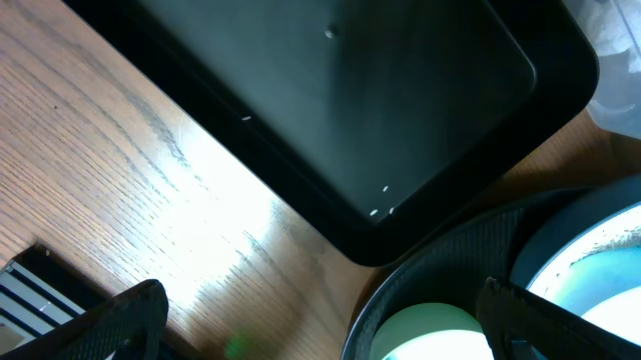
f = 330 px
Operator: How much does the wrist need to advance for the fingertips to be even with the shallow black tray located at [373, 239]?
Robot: The shallow black tray located at [373, 239] is 136 mm ahead.
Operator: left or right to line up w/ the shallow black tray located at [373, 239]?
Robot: It's right for the shallow black tray located at [373, 239].
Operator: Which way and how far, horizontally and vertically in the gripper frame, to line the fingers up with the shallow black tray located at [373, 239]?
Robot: In the gripper frame, pointing the fingers straight at the shallow black tray located at [373, 239] calls for a shift of 39 mm to the right and 79 mm down.
